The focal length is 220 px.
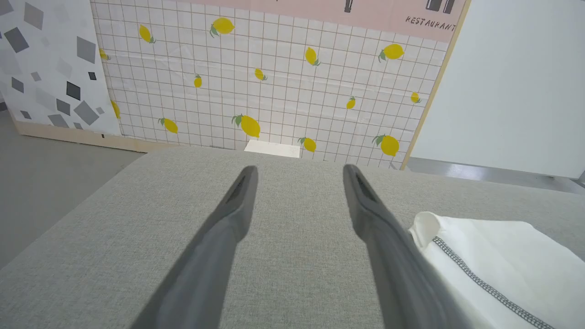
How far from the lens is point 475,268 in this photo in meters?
0.240

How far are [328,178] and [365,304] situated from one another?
0.211 meters

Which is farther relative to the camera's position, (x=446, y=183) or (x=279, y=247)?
(x=446, y=183)

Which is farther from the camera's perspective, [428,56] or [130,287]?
[428,56]

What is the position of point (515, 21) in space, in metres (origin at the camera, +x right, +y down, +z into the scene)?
(0.910, -0.548, 0.853)

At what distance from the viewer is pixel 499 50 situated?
91.1 centimetres

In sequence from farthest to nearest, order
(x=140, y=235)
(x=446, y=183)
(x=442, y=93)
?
(x=442, y=93), (x=446, y=183), (x=140, y=235)

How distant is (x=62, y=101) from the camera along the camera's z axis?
0.929 meters

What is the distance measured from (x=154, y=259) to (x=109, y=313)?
0.182 ft

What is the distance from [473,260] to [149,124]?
1127mm

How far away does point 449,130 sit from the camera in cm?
109.8

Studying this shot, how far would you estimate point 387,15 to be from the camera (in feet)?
2.402

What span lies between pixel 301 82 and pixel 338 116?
7.98 inches

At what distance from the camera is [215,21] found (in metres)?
0.762

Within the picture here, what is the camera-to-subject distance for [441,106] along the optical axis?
104.3 centimetres

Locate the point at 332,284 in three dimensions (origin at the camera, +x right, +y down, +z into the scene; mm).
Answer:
(40, 126, 219)

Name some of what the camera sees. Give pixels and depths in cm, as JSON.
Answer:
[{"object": "garment", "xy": [494, 256], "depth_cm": 25.3}]

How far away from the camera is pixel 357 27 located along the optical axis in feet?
2.473
